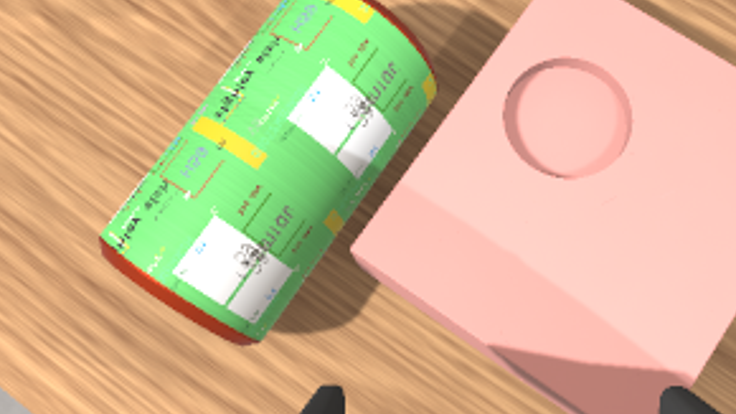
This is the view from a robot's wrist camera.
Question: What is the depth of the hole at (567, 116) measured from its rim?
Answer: About 0.8 centimetres

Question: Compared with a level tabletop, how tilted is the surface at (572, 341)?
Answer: About 0 deg

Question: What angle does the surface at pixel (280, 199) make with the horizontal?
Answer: About 35 deg

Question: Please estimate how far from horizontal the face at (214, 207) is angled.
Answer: About 8 deg

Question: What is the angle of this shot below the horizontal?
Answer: About 74 deg

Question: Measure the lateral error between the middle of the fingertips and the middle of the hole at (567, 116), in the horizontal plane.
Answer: About 10.7 centimetres

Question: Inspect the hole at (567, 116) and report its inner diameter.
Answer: About 4.7 centimetres

